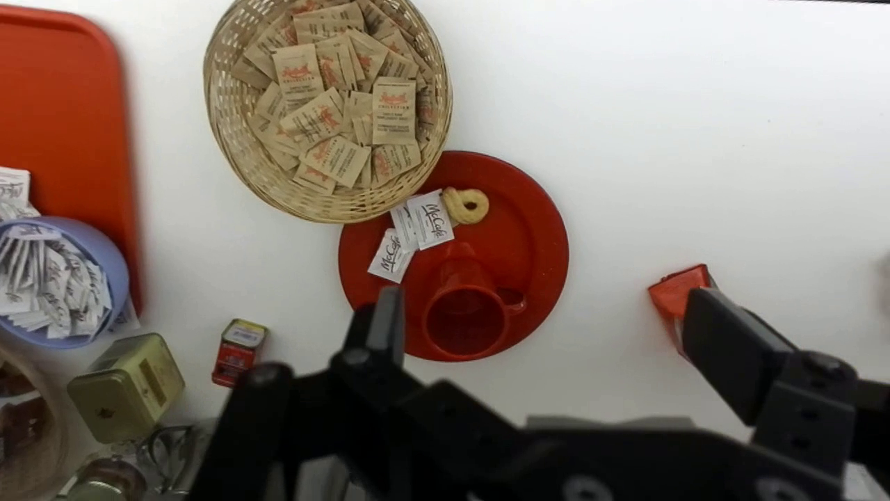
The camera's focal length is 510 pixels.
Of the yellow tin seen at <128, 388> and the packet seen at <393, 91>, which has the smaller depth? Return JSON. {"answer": "packet"}
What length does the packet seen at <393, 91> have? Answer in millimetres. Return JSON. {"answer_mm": 61}
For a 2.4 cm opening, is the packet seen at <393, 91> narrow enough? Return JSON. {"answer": false}
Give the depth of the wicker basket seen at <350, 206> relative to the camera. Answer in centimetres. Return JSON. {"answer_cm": 51.3}
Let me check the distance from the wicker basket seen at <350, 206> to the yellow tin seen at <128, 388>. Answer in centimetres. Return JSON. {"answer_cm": 33.2}
